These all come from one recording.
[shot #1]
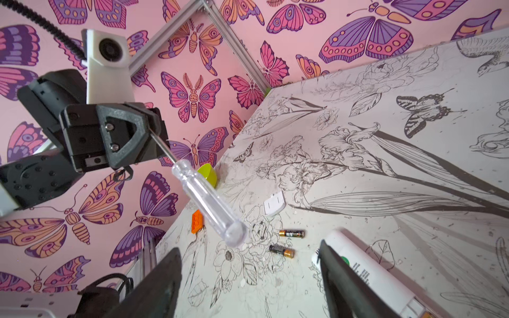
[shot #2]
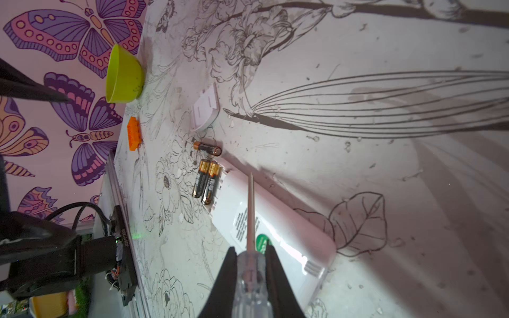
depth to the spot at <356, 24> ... 112 mm.
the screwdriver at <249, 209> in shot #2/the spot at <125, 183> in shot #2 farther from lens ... The spot at <125, 183> in shot #2.
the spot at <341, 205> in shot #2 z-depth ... 111 mm.
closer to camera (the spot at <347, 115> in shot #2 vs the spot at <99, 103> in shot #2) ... The spot at <347, 115> in shot #2.
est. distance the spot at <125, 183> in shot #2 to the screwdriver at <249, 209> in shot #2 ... 434 mm.
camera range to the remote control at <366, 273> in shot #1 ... 195 mm.
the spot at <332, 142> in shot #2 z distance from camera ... 117 mm.
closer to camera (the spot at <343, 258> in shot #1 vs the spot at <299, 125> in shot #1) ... The spot at <343, 258> in shot #1.
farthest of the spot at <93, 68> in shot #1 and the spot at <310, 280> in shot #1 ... The spot at <310, 280> in shot #1.
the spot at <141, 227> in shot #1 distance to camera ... 633 mm.
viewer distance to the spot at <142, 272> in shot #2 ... 322 mm.
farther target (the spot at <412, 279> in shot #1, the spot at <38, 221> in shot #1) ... The spot at <38, 221> in shot #1.
